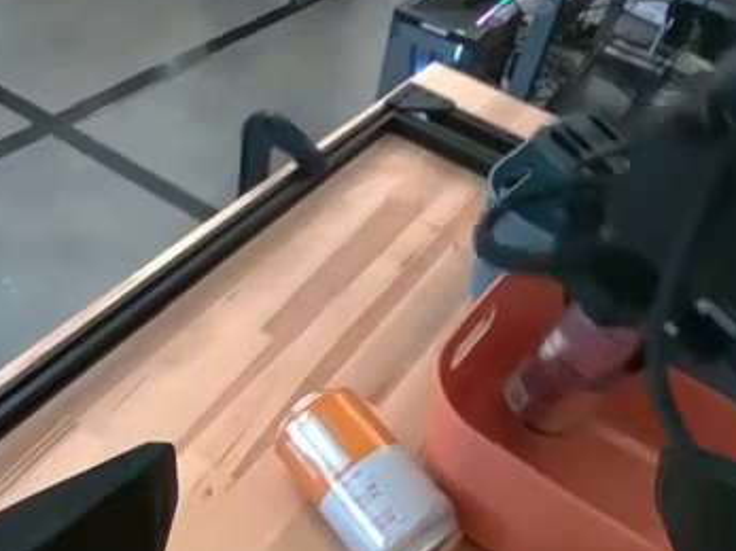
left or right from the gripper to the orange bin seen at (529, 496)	right
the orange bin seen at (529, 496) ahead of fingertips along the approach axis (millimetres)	225
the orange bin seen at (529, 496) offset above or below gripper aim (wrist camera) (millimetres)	141 down
